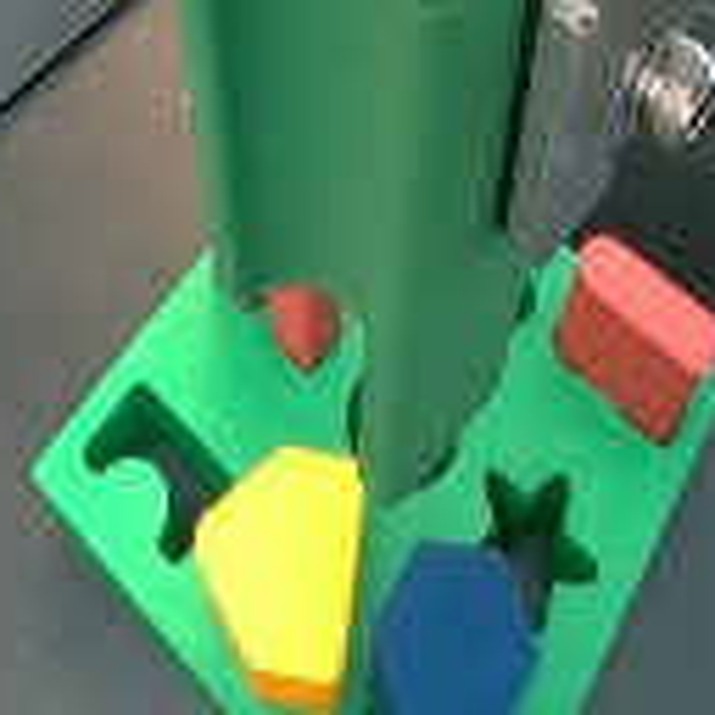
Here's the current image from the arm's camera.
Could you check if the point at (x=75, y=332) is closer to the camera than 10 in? no
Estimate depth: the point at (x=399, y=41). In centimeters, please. 10.6
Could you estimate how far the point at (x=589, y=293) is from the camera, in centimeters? 37.4
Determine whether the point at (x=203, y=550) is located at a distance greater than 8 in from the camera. yes
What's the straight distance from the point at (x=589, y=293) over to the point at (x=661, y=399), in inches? 1.9
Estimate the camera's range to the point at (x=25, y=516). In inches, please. 17.2
